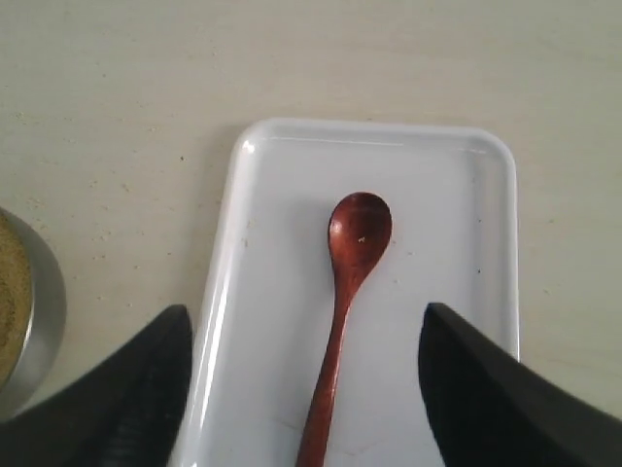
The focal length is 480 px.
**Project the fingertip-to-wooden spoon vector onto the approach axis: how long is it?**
18.6 cm

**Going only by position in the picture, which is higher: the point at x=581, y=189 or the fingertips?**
the point at x=581, y=189

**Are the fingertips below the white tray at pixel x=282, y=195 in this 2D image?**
yes

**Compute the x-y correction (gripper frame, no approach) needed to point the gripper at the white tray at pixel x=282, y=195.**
1.7 cm left, 3.5 cm down

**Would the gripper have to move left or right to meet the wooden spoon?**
right

